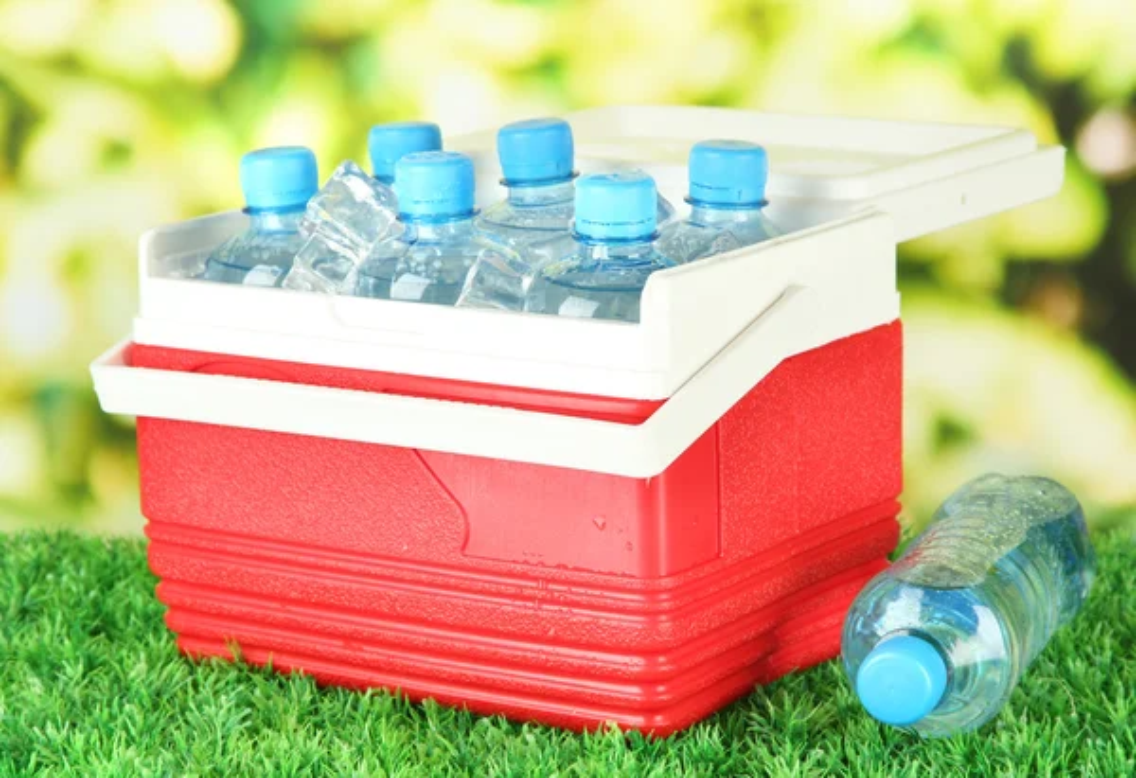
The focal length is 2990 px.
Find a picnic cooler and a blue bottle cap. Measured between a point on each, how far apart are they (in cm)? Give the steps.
Picnic cooler: pixel (555, 442), depth ≈ 97.7 cm
Blue bottle cap: pixel (902, 680), depth ≈ 96.4 cm
Difference in the image plane ≈ 13.5 cm
Depth difference = 97.7 - 96.4 = 1.3 cm
Straight-line distance = √(difference in the image plane² + depth difference²) = √(13.5² + 1.3²) = 13.6 cm
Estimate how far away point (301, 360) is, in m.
1.040
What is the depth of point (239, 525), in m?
1.075
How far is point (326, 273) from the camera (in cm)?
107.1
